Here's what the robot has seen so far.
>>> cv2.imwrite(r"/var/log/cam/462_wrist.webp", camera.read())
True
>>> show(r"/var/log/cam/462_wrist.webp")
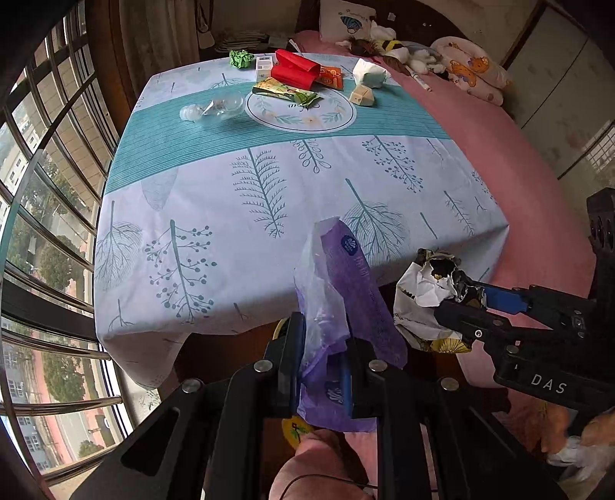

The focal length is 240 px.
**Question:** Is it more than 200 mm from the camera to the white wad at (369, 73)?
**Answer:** yes

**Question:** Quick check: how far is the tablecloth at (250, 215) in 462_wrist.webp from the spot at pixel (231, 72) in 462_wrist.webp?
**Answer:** Estimated: 429 mm.

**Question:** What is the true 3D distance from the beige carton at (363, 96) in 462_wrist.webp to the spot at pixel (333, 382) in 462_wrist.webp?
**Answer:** roughly 466 mm

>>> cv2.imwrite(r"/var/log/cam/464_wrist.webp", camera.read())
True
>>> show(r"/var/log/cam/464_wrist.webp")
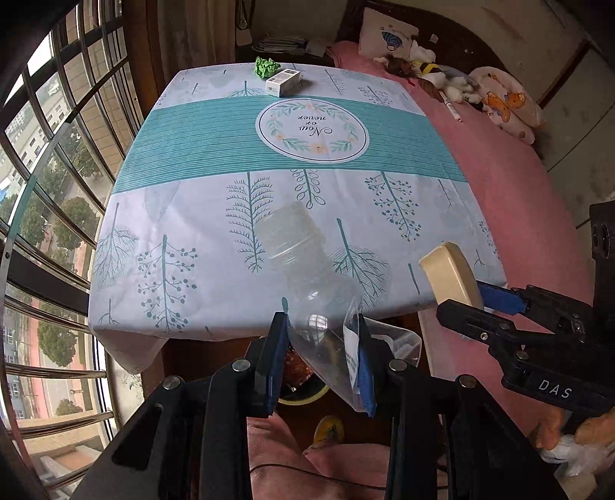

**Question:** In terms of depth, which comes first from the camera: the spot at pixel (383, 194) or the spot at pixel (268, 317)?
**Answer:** The spot at pixel (268, 317) is closest.

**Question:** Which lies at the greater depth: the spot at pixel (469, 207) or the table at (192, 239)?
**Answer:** That's the spot at pixel (469, 207).

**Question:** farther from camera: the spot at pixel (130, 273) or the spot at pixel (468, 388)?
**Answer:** That would be the spot at pixel (130, 273).

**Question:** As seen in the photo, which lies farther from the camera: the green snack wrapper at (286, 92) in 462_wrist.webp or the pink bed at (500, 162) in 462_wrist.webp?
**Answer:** The pink bed is farther.

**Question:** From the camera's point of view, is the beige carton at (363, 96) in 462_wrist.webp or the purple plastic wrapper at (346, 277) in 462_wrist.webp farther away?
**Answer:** Farther: the beige carton

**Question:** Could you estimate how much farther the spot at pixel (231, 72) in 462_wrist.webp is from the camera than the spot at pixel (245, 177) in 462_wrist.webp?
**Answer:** Roughly 116 mm.

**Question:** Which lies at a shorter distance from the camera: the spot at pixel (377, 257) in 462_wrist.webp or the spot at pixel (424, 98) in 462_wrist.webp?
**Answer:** The spot at pixel (377, 257) in 462_wrist.webp sits closer.

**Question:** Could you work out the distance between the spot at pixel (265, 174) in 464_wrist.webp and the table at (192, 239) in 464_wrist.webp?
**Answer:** Straight line: 132 mm.

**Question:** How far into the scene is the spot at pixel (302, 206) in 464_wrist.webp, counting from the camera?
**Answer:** About 299 mm.

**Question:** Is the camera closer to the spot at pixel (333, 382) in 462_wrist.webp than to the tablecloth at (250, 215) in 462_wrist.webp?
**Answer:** yes

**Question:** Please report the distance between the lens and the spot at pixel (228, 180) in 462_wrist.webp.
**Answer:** Maybe 266 mm.

